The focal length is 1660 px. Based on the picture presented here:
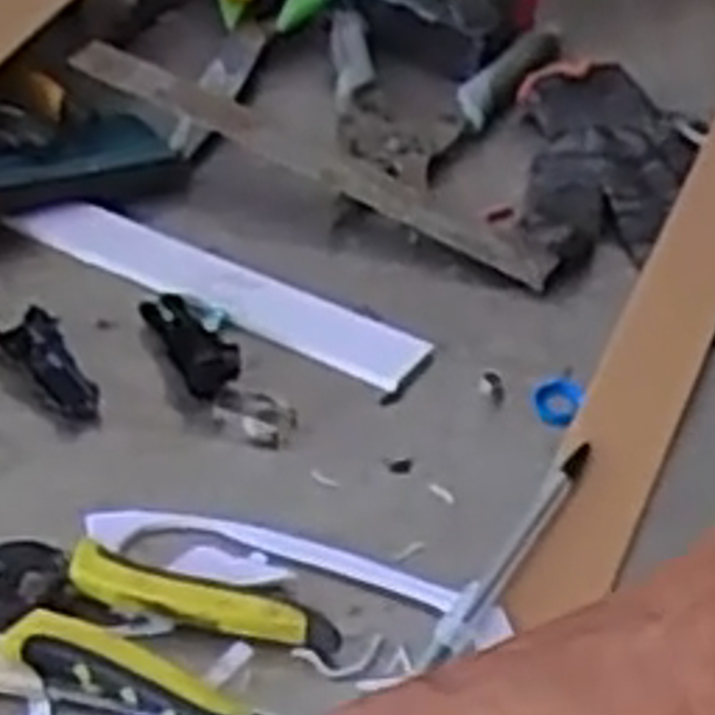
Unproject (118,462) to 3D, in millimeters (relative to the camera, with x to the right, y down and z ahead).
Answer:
(-95, 42, 656)

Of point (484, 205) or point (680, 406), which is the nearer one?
point (680, 406)

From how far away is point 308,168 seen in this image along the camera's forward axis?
76.8cm

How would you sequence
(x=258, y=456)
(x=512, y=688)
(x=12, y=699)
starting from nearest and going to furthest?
(x=512, y=688) → (x=12, y=699) → (x=258, y=456)

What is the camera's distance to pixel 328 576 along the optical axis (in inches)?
23.92

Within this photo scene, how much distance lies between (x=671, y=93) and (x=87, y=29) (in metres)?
0.335

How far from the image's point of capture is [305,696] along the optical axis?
1.868 ft

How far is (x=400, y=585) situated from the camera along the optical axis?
0.604 metres

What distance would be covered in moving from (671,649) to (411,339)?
46.2cm

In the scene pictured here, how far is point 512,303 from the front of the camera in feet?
2.388

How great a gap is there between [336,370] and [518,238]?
12.4cm

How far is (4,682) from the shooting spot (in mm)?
561

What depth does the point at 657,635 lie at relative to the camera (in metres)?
0.244

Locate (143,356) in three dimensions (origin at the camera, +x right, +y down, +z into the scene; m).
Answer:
(-0.089, 0.000, 0.689)

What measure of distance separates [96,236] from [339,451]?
167mm

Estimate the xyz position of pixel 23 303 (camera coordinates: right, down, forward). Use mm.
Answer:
(-141, -23, 705)

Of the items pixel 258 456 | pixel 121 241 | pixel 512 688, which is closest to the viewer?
pixel 512 688

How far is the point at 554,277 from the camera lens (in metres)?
0.738

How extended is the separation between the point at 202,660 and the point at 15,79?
0.331m

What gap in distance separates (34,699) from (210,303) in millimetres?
215

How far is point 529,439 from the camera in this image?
2.197 feet

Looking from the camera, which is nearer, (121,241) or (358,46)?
(121,241)

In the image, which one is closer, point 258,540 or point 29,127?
point 258,540
